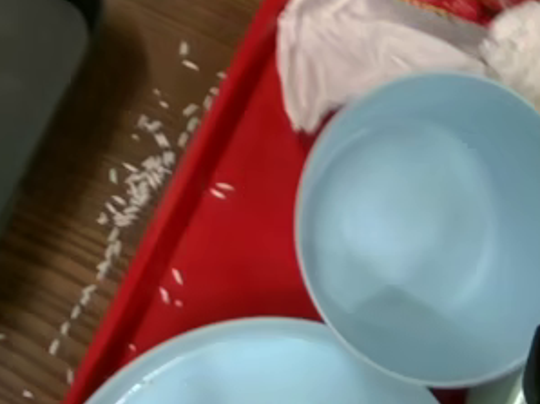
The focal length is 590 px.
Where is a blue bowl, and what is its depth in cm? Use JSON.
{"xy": [444, 234], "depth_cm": 26.8}
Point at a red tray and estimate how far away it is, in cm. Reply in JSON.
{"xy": [214, 238], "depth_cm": 25.6}
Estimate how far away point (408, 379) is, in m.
0.214
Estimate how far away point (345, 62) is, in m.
0.264
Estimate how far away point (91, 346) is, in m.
0.231
